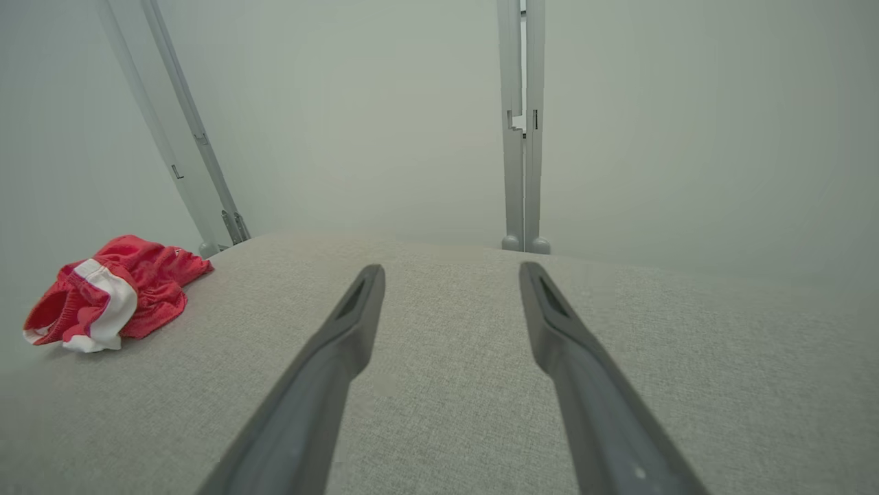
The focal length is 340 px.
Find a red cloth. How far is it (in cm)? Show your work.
Location: (114, 296)
Opposite edges: (93, 256), (138, 338)
Size in pixels = √((138 - 93)² + (338 - 256)²) = 94 px
Real size ≈ 9.9 cm
Distance from the camera = focal length · real size / size in pixels = 340 · 9.9 / 94 = 35.8 cm
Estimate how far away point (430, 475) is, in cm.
20.3
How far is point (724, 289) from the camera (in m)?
0.330
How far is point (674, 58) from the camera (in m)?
0.498
